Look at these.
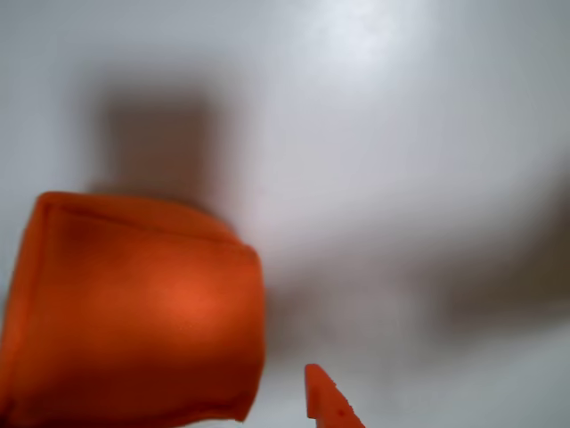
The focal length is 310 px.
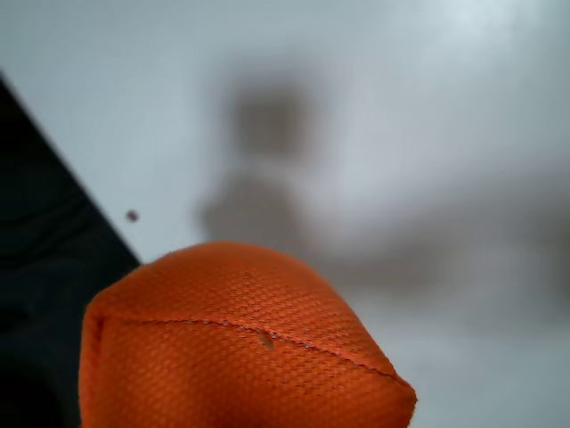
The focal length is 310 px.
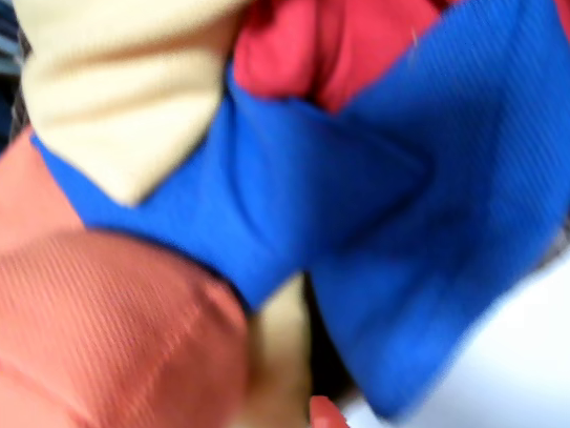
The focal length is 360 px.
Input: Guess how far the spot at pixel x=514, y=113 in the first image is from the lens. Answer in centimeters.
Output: Maybe 10.2 cm.
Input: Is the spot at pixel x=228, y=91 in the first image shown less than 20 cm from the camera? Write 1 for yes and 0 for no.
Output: 1
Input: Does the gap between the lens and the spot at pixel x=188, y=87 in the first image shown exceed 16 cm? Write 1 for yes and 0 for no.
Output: 0
